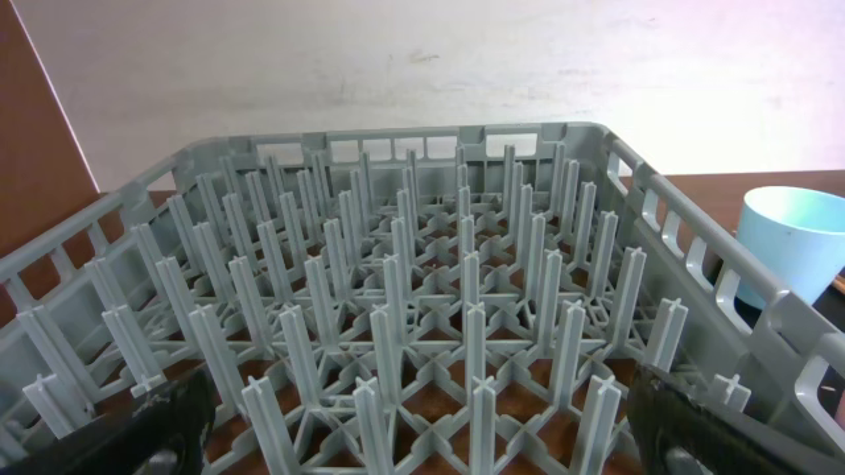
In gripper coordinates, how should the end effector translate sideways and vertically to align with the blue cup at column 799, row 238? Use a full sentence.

The alignment correction needed for the blue cup at column 799, row 238 in the tool frame is 27 cm right and 6 cm down.

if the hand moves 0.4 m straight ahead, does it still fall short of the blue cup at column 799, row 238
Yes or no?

No

